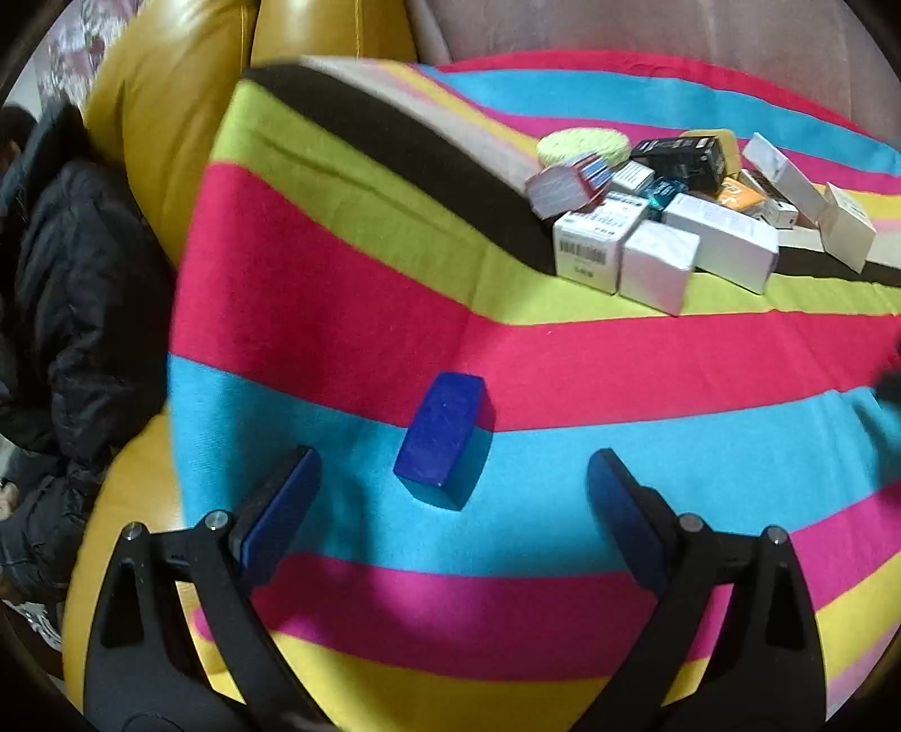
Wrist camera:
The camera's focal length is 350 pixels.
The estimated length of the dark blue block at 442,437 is 5.0 cm.
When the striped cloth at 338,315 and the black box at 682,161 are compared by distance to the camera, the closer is the striped cloth.
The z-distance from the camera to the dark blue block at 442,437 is 11.9 cm.
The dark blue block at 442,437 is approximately 3.1 cm in width.
